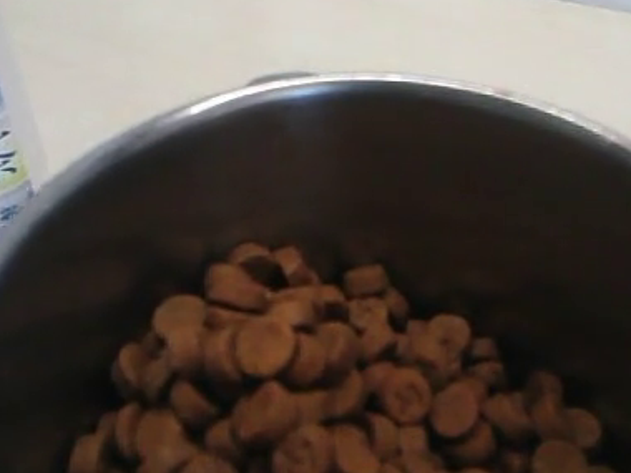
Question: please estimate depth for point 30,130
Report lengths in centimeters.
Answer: Roughly 30.4 cm.

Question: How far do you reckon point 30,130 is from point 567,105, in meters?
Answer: Roughly 0.272 m.

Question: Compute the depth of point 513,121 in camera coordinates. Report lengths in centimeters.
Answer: Roughly 11.2 cm.

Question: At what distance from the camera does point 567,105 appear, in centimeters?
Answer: Roughly 43.0 cm.

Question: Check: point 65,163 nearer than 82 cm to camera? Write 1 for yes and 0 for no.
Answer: 1

